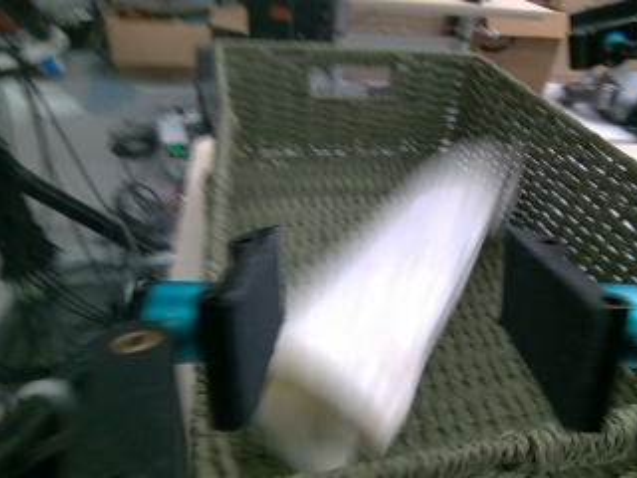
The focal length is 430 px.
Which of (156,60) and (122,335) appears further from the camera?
(156,60)

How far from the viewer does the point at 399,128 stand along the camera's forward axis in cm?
46.4

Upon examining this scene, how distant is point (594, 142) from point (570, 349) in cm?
26.6

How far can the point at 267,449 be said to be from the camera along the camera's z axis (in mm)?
220

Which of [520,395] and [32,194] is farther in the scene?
[32,194]

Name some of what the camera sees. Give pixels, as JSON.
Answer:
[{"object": "towel", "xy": [397, 299]}]

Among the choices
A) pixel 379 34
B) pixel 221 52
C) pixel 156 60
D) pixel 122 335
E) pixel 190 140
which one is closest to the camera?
pixel 122 335

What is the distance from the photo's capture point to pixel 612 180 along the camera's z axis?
26.7 centimetres

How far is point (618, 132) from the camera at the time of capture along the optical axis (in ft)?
7.15

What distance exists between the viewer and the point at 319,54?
40.8 cm

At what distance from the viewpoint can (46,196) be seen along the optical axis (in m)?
1.17

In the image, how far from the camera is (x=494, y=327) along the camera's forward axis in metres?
0.29

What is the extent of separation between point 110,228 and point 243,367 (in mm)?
1304

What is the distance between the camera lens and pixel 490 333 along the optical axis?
0.29 metres

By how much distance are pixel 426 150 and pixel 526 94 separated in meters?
0.15

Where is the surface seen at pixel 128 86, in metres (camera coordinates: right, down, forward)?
(-0.988, -0.797, 2.329)

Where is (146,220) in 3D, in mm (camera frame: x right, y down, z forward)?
(-540, -60, 1406)

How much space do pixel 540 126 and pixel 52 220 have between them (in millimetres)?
1476
